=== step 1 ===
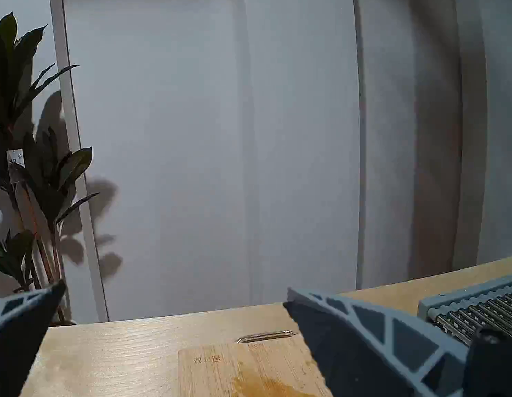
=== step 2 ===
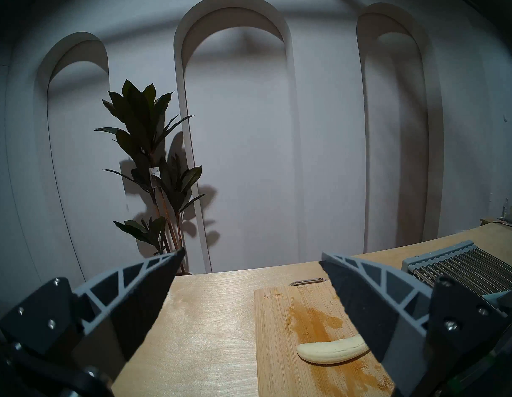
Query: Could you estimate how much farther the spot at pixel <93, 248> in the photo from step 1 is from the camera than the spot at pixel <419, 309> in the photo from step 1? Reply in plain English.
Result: The depth gap between the spot at pixel <419, 309> in the photo from step 1 and the farther spot at pixel <93, 248> in the photo from step 1 is 3.5 ft.
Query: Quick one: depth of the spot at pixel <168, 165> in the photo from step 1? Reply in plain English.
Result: Seen from the camera, the spot at pixel <168, 165> in the photo from step 1 lies at a depth of 5.2 ft.
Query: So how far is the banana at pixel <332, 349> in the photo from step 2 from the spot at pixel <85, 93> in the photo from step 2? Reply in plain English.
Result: Straight-line distance, the banana at pixel <332, 349> in the photo from step 2 to the spot at pixel <85, 93> in the photo from step 2: 7.0 ft.
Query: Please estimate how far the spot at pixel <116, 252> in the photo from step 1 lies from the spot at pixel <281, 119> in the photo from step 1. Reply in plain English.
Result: The straight-line distance between the spot at pixel <116, 252> in the photo from step 1 and the spot at pixel <281, 119> in the photo from step 1 is 3.4 ft.
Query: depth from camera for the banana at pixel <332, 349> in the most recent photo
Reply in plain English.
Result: Seen from the camera, the banana at pixel <332, 349> in the most recent photo lies at a depth of 0.9 ft.
